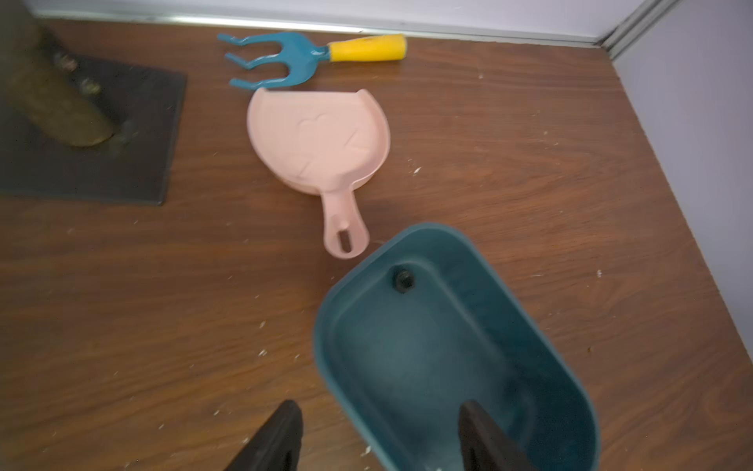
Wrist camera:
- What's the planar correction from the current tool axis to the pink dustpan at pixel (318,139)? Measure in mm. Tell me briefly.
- You'd move 67 mm to the left and 63 mm up.
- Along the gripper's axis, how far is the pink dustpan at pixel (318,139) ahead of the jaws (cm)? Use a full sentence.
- In the gripper's forward direction, the gap from the tips to the pink dustpan at pixel (318,139) measures 26.1 cm.
